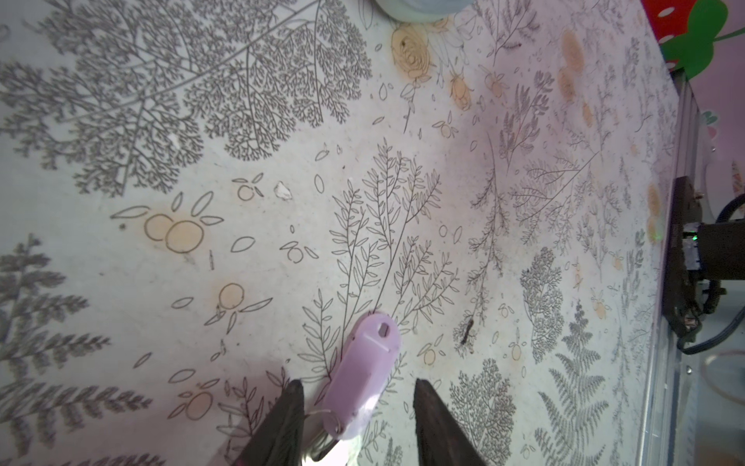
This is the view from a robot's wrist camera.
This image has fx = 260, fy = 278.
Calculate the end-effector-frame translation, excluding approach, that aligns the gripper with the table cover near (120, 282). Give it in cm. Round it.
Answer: Left 7 centimeters; up 4 centimeters.
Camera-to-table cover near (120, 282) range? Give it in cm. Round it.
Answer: Approx. 8 centimeters.
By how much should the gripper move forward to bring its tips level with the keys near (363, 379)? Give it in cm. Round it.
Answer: Approx. 1 centimeter.
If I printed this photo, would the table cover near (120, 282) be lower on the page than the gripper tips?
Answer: No.
